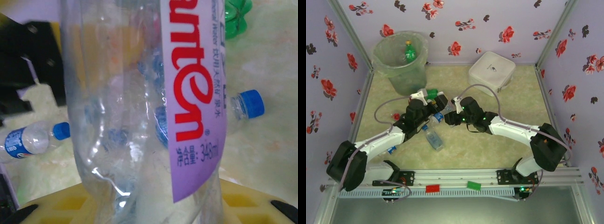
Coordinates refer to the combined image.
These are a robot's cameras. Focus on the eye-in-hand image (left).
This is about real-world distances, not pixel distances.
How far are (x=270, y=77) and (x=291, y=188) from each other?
127 millimetres

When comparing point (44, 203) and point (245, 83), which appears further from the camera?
point (245, 83)

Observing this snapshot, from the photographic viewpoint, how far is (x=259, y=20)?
0.260 metres

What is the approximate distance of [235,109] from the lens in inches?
7.74

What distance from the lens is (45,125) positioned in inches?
13.49

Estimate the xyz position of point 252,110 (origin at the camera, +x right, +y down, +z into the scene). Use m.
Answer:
(0.106, -0.002, 0.186)

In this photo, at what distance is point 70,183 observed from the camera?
30.0 centimetres

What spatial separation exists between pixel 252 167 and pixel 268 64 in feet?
0.432

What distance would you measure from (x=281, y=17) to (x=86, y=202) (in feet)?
1.043

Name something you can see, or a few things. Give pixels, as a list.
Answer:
- clear bottle (140, 93)

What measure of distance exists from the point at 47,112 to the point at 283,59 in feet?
1.463

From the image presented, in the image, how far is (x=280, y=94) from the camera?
21.0cm

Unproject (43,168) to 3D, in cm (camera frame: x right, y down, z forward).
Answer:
(-20.5, 10.8, 34.3)

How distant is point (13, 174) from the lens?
1.239 ft

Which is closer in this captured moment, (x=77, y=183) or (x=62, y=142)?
(x=77, y=183)

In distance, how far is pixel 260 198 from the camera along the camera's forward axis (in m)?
0.064

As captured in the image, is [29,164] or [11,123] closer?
[29,164]

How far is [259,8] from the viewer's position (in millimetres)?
267
